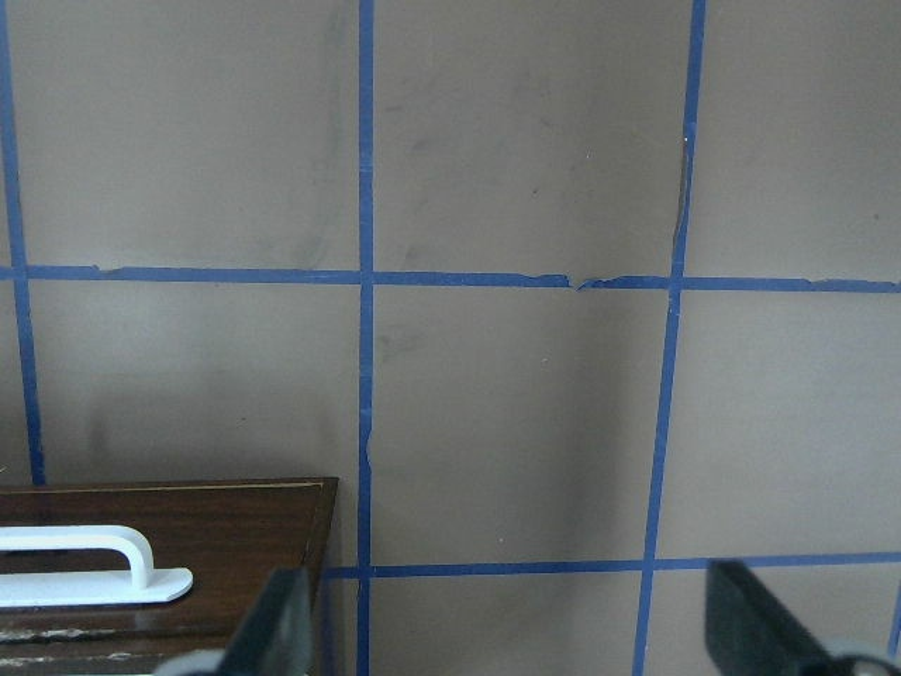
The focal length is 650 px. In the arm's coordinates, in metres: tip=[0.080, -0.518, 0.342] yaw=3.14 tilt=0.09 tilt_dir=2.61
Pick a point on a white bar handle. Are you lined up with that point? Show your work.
White bar handle: at (17, 538)
Where the gripper would land: (434, 352)
Error right in the image ≈ -0.224 m
Error up in the image ≈ -0.063 m
Image right, in the arm's axes = (cos(yaw), sin(yaw)) = (cos(3.14), sin(3.14)) = (-1.000, 0.002)
Image up, in the arm's axes = (-sin(yaw), cos(yaw)) = (-0.002, -1.000)
Move = error right × image right + error up × image up = -0.224 × (-1.000, 0.002) + (-0.063) × (-0.002, -1.000) = (0.224, 0.063) m
Target = tip + move = (0.080, -0.518) + (0.224, 0.063) = (0.304, -0.455) m
Distance to move = √(0.224² + 0.063²) = 0.233 m
Lined up (within 0.02 m)? 0.233 ≥ 0.02, so no
